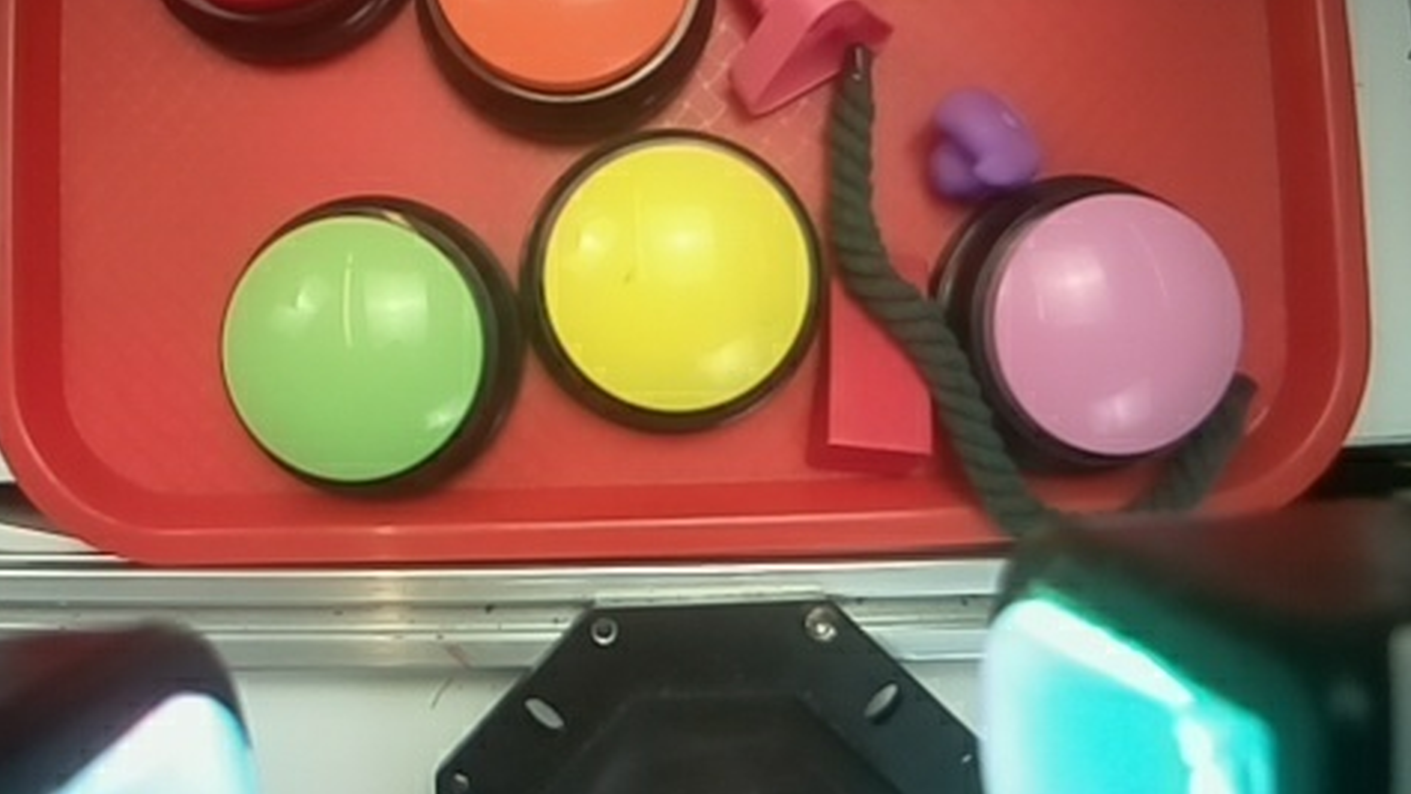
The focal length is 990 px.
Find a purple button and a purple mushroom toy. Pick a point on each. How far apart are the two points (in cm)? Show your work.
Purple button: at (1117, 326), depth ~ 26.1 cm
Purple mushroom toy: at (979, 141), depth ~ 26.8 cm
Gap in the image plane ~ 6.2 cm
Depth gap = 26.8 - 26.1 = 0.7 cm
Distance = sqrt(gap in the image plane**2 + depth gap**2) = sqrt(6.2**2 + 0.7**2) = 6.2 cm
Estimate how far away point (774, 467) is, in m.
0.29
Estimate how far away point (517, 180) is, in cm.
29.4
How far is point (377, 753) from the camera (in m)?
0.29
